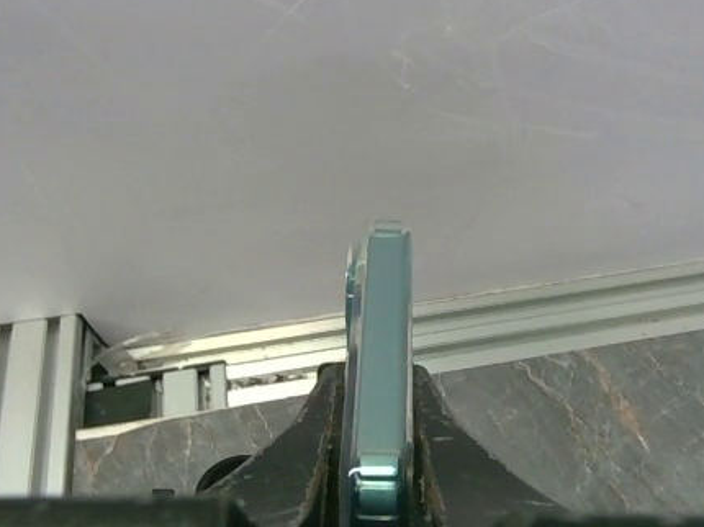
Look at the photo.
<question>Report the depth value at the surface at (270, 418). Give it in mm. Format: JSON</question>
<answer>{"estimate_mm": 376}</answer>
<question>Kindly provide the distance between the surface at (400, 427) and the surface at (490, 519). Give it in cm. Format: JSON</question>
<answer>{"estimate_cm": 3.0}</answer>
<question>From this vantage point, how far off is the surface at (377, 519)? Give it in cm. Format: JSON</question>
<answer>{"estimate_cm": 9.4}</answer>
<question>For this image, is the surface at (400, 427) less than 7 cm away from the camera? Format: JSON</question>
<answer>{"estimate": false}</answer>
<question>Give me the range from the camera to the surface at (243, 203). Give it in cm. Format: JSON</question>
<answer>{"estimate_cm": 35.7}</answer>
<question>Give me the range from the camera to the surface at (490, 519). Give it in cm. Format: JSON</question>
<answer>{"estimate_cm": 6.9}</answer>
